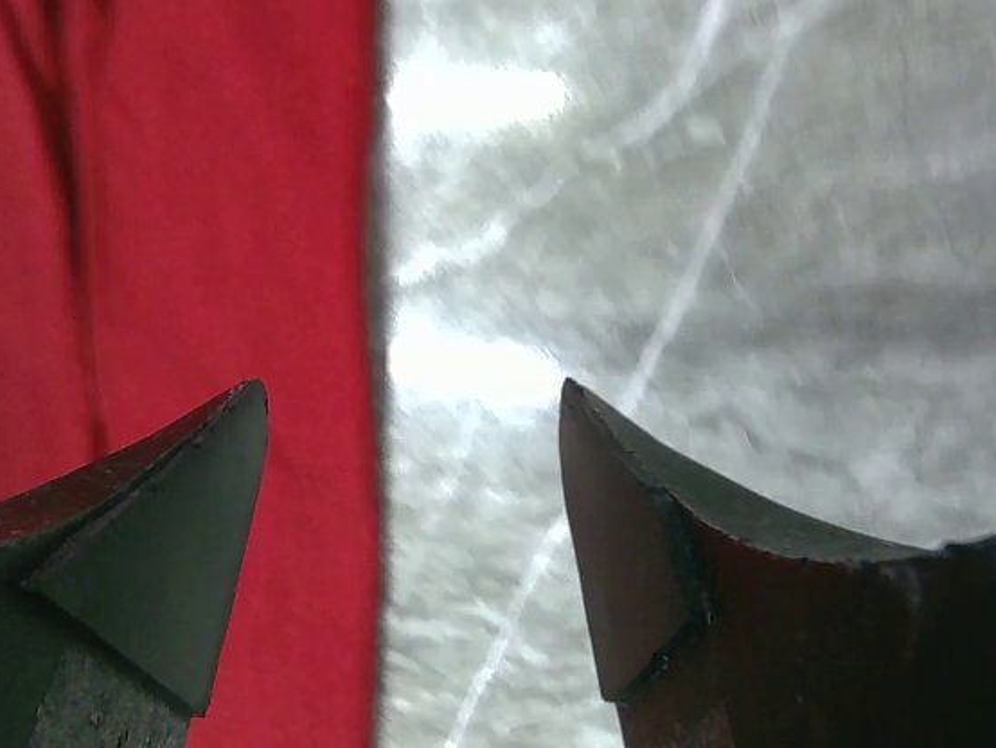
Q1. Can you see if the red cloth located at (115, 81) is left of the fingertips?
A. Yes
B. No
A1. A

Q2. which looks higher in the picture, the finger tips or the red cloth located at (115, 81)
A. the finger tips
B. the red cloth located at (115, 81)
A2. B

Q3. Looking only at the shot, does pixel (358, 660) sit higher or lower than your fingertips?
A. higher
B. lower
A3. B

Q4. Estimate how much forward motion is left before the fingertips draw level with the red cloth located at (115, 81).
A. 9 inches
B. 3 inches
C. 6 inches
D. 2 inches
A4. C

